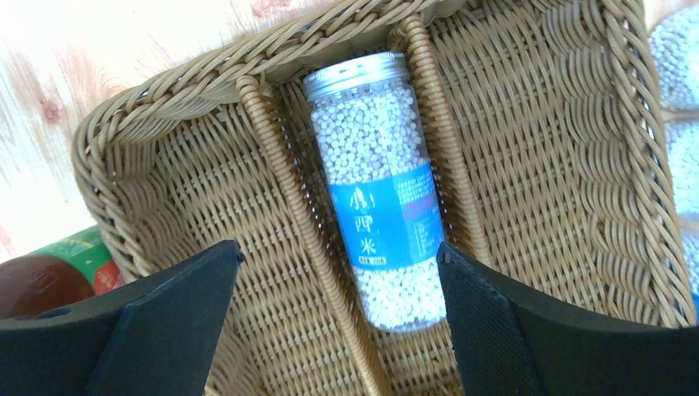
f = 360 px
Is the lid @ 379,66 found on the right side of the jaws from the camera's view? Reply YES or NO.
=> YES.
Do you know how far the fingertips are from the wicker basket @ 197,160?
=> Approx. 134 mm.
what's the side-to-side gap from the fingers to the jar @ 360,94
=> Right 13 mm.
